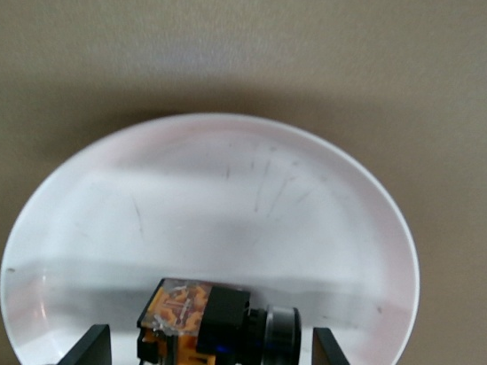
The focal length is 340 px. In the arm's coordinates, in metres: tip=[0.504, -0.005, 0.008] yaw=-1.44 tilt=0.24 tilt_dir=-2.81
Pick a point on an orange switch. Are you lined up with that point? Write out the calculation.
Orange switch: at (216, 337)
Where the gripper would land: (214, 335)
Gap right in the picture ≈ 0.002 m
Gap up in the picture ≈ 0.017 m
Picture right, in the arm's axes = (cos(yaw), sin(yaw)) = (cos(-1.44), sin(-1.44)) = (0.130, -0.991)
Picture up, in the arm's axes = (-sin(yaw), cos(yaw)) = (0.991, 0.130)
Move = gap right · picture right + gap up · picture up = 0.002 · (0.130, -0.991) + 0.017 · (0.991, 0.130) = (0.017, 0.000) m
New position = tip + move = (0.504, -0.005) + (0.017, 0.000) = (0.521, -0.005) m
Distance to move = √(0.017² + 0.000²) = 0.017 m
Lined up (within 0.02 m)? 0.017 < 0.02, so yes
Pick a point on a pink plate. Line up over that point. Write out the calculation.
Pink plate: at (216, 199)
Where the gripper would land: (214, 335)
Gap right in the picture ≈ 0.004 m
Gap up in the picture ≈ 0.065 m
Picture right, in the arm's axes = (cos(yaw), sin(yaw)) = (cos(-1.44), sin(-1.44)) = (0.130, -0.991)
Picture up, in the arm's axes = (-sin(yaw), cos(yaw)) = (0.991, 0.130)
Move = gap right · picture right + gap up · picture up = 0.004 · (0.130, -0.991) + 0.065 · (0.991, 0.130) = (0.065, 0.004) m
New position = tip + move = (0.504, -0.005) + (0.065, 0.004) = (0.569, -0.001) m
Distance to move = √(0.065² + 0.004²) = 0.065 m
Lined up before the move (within 0.02 m)? 0.065 ≥ 0.02, so no
